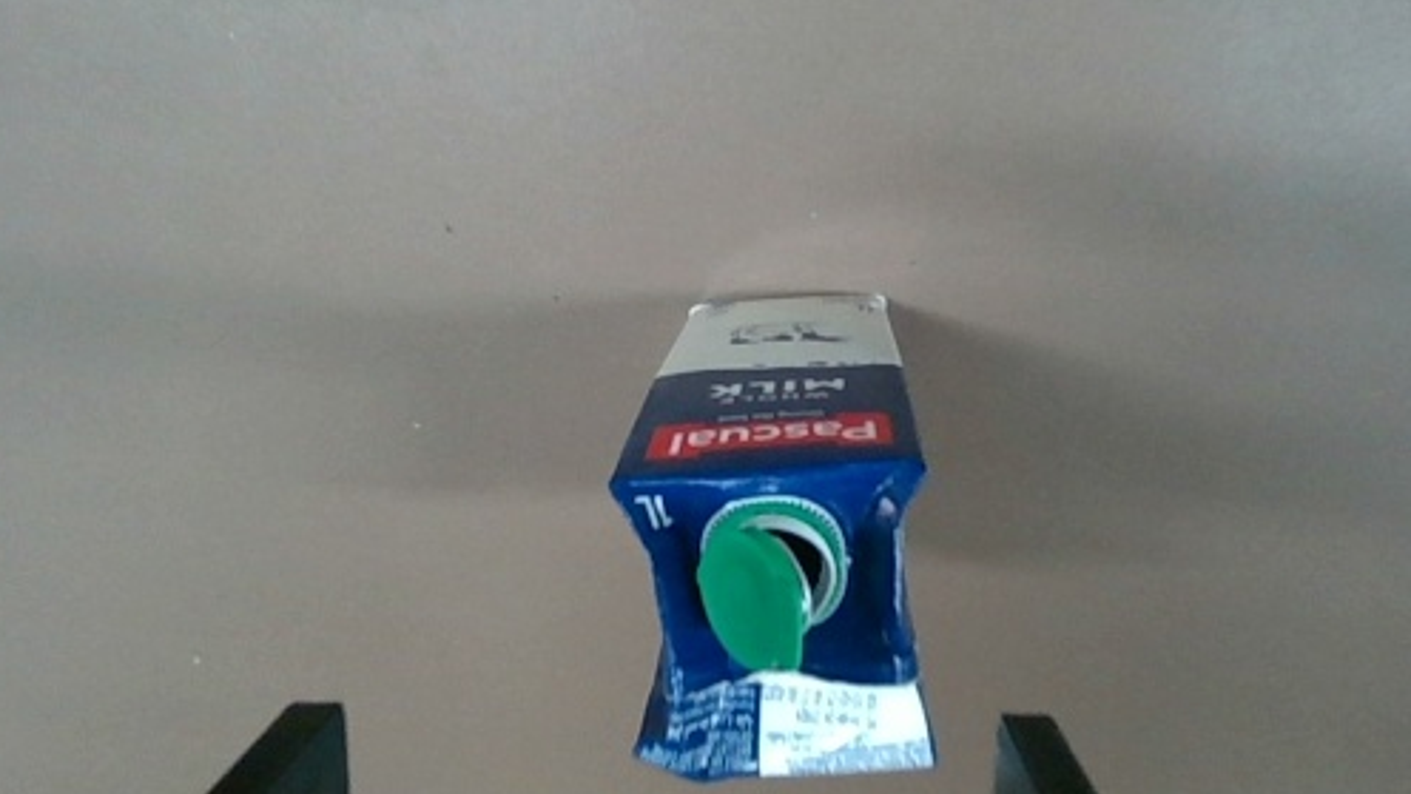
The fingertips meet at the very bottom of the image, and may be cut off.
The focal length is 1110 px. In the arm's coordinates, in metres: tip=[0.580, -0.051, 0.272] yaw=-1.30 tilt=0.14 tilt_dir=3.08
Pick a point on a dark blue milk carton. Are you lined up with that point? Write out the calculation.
Dark blue milk carton: at (769, 473)
Going straight down, the gripper lands at: (709, 574)
Gap right in the picture ≈ 0.012 m
Gap up in the picture ≈ 0.017 m
Picture right, in the arm's axes = (cos(yaw), sin(yaw)) = (cos(-1.30), sin(-1.30)) = (0.267, -0.964)
Picture up, in the arm's axes = (-sin(yaw), cos(yaw)) = (0.964, 0.267)
Move = gap right × picture right + gap up × picture up = 0.012 × (0.267, -0.964) + 0.017 × (0.964, 0.267) = (0.020, -0.007) m
Target = tip + move = (0.580, -0.051) + (0.020, -0.007) = (0.600, -0.058) m
Distance to move = √(0.020² + (-0.007)²) = 0.021 m
Lined up (within 0.02 m)? 0.021 ≥ 0.02, so no
